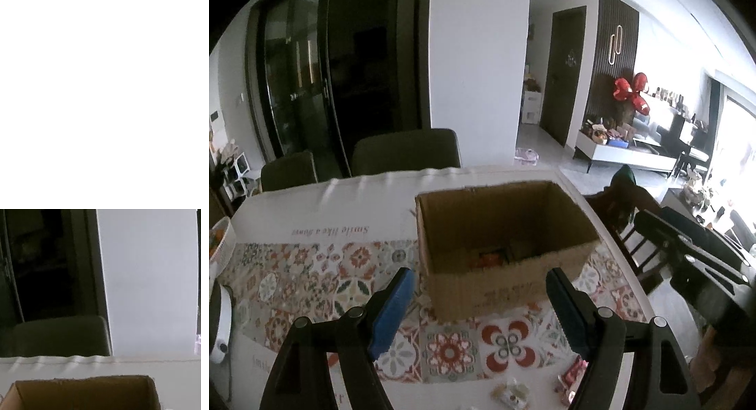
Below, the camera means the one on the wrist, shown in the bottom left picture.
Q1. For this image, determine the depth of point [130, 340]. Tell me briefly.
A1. Somewhere near 1.47 m.

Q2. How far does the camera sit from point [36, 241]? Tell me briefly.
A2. Somewhere near 1.55 m.

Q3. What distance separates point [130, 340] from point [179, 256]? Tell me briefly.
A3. Straight line: 0.65 m.

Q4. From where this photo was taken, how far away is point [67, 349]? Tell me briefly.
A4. Maybe 0.73 m.

